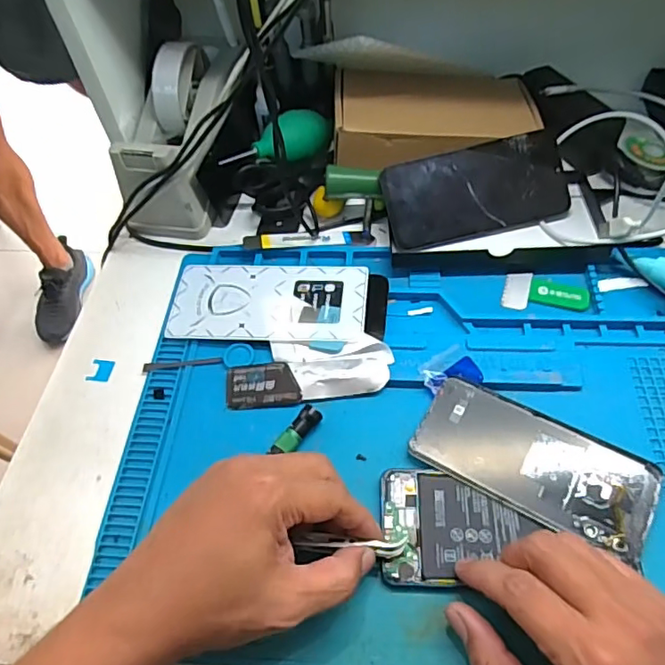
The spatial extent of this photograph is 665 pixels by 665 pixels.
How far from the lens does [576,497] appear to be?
0.343m

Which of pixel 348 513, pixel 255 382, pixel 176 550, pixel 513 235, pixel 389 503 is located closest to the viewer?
pixel 176 550

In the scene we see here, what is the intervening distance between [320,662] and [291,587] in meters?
0.071

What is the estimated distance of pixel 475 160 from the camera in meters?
0.472

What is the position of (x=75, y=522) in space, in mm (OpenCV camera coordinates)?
(-174, 129, 370)

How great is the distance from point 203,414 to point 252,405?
37 mm

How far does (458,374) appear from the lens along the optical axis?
40.0 centimetres

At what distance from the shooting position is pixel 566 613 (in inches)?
10.09

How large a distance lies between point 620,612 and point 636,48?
1.852ft

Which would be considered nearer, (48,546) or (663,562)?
(663,562)

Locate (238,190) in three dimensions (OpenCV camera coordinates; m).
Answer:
(-0.091, -0.138, 0.530)

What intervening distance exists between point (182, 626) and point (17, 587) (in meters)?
0.157

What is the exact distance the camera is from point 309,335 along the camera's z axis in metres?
0.426

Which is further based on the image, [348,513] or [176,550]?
[348,513]

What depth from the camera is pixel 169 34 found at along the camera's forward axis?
22.01 inches

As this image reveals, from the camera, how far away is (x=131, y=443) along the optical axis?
39.6 centimetres

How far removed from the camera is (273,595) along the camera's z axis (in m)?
0.272

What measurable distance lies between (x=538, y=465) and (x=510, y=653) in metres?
0.117

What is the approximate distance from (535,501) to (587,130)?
14.13 inches

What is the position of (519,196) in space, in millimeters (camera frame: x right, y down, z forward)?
(162, -118, 473)

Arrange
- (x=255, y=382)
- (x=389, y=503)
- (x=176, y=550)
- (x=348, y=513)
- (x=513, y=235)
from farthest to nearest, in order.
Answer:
(x=513, y=235), (x=255, y=382), (x=389, y=503), (x=348, y=513), (x=176, y=550)

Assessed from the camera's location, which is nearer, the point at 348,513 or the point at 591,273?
the point at 348,513

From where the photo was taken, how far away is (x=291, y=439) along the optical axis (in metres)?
0.377
